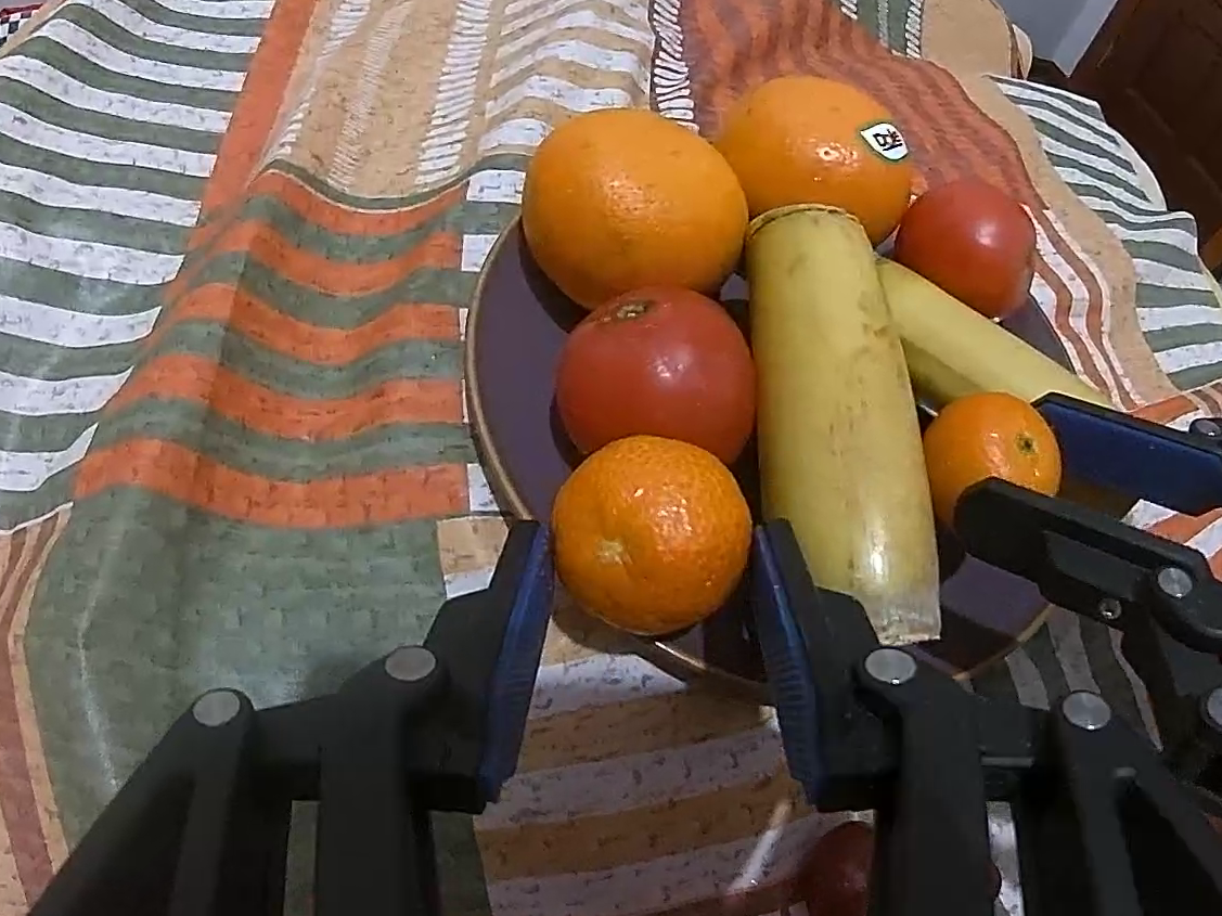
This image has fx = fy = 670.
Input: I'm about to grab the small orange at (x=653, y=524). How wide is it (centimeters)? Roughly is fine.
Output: 4 centimeters
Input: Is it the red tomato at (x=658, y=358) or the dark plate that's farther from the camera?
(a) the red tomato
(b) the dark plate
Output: b
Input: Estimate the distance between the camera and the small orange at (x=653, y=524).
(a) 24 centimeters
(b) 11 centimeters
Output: b
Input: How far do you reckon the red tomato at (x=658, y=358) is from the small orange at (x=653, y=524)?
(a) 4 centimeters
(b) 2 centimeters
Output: a
